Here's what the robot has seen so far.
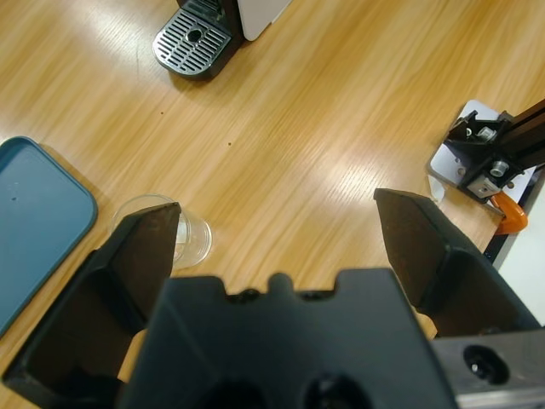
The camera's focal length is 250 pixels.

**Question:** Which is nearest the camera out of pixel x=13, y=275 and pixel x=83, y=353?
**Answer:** pixel x=83, y=353

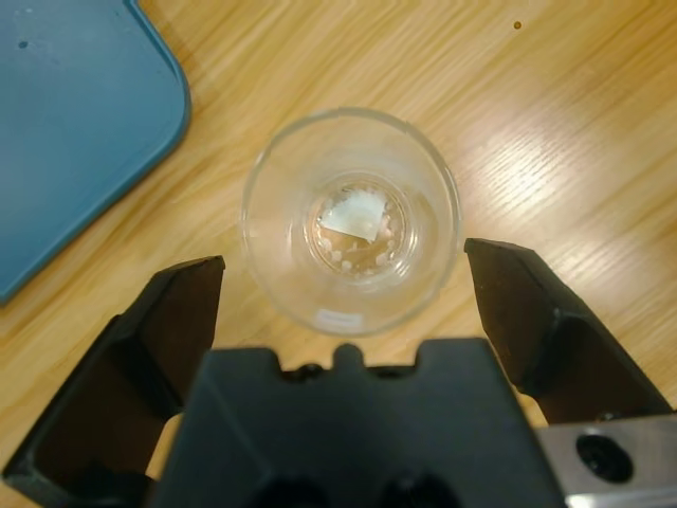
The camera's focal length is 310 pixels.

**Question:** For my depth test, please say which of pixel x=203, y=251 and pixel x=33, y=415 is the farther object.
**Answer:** pixel x=33, y=415

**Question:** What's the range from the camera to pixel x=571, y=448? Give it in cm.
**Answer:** around 5 centimetres

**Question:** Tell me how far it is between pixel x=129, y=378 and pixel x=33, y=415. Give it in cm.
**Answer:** around 24 centimetres

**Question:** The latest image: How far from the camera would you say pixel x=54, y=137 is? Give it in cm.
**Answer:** around 18 centimetres

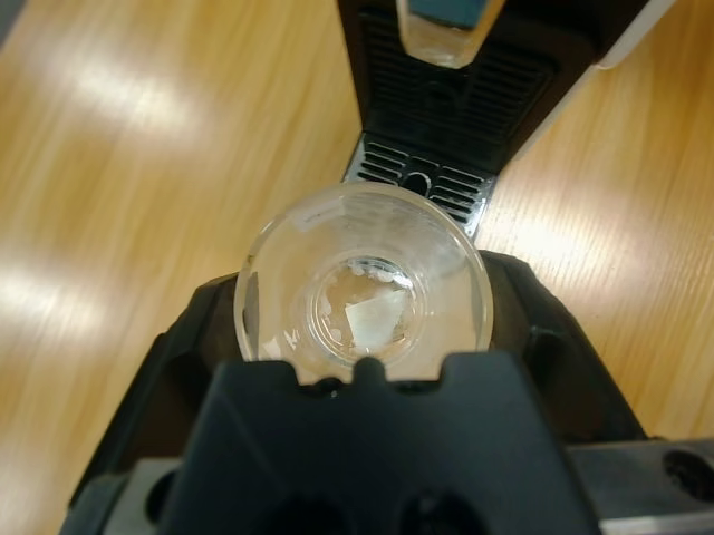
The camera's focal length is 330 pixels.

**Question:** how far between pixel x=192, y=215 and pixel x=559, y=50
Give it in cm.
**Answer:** around 22 centimetres

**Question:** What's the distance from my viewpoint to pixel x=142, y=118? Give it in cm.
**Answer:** around 23 centimetres

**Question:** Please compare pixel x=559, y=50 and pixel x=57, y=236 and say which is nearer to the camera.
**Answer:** pixel x=559, y=50

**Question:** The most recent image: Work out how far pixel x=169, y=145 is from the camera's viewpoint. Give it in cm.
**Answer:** around 23 centimetres

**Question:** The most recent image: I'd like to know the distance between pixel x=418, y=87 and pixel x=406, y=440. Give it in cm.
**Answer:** around 14 centimetres

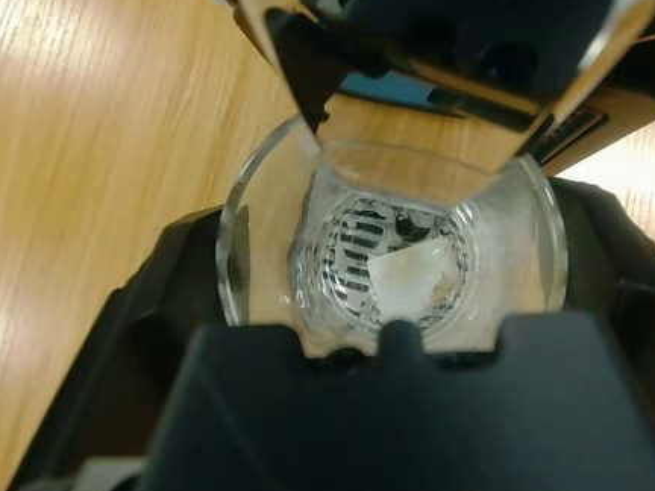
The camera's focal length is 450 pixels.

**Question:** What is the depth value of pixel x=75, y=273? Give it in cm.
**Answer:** around 22 centimetres

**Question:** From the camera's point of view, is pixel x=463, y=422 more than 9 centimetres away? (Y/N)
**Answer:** N

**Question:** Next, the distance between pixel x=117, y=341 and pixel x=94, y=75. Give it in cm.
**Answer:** around 19 centimetres

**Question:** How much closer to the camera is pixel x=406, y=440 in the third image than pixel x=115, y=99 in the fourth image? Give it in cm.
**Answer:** 18 centimetres

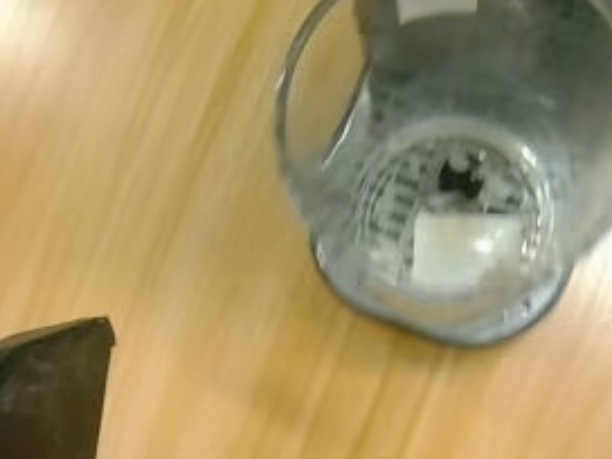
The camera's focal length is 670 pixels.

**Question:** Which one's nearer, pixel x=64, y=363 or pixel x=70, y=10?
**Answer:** pixel x=64, y=363

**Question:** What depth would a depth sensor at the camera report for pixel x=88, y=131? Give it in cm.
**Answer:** around 27 centimetres

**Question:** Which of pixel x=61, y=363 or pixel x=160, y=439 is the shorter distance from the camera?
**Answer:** pixel x=61, y=363

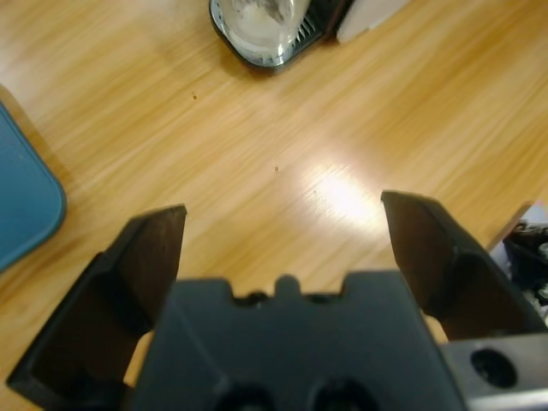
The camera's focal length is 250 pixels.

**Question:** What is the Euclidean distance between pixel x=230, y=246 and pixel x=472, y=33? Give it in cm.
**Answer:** around 36 centimetres

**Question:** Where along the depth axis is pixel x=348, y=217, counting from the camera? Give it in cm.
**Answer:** around 25 centimetres

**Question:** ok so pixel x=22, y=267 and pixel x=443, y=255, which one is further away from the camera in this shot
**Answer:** pixel x=22, y=267

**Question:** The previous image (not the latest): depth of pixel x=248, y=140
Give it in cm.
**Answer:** around 26 centimetres

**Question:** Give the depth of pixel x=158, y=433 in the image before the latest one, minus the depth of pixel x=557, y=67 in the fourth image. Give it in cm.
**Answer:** 18 centimetres

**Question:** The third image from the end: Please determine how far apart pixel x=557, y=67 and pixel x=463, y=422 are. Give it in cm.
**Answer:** around 4 centimetres

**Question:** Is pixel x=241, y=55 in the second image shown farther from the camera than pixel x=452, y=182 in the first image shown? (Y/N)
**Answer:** N

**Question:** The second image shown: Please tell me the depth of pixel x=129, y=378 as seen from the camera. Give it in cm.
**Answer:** around 7 centimetres

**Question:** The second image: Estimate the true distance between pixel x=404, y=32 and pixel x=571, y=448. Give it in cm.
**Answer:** around 19 centimetres

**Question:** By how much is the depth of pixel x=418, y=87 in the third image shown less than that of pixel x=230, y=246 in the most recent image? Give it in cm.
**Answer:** 9 centimetres

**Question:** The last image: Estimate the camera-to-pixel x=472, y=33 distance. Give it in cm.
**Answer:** around 28 centimetres

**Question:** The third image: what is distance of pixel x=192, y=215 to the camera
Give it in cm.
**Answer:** around 23 centimetres

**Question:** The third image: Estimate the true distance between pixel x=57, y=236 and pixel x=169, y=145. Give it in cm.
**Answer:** around 10 centimetres

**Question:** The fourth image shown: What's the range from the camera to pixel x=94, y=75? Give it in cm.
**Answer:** around 23 centimetres

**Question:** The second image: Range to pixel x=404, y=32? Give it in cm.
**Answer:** around 16 centimetres

